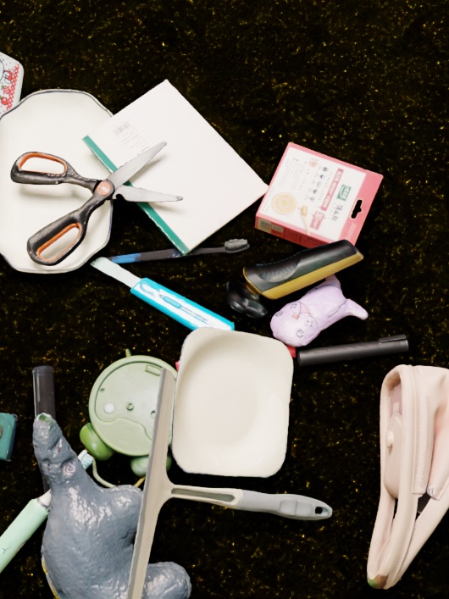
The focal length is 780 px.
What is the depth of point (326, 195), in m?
0.963
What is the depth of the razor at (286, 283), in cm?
93.7
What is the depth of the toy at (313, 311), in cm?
93.9
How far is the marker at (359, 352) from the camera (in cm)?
93.4
